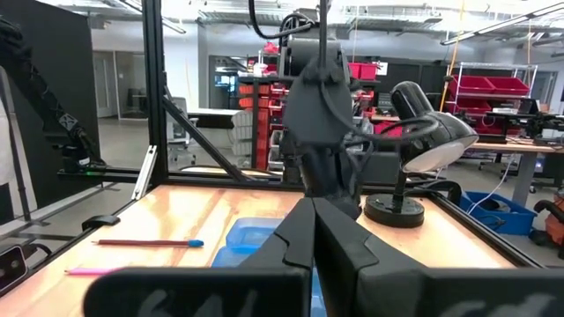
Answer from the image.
### Distance and direction, both horizontal and vertical, from the gripper's aim to the pen seen at (192, 243)? (in cm) Positive means right and down.
[-16.1, 23.8]

### does the pink marker seen at (81, 271) fall within 32 cm of gripper tips
Answer yes or no.
No.

### In the direction the gripper is pointing, how far off is the pen seen at (192, 243)? (in cm)
29.5

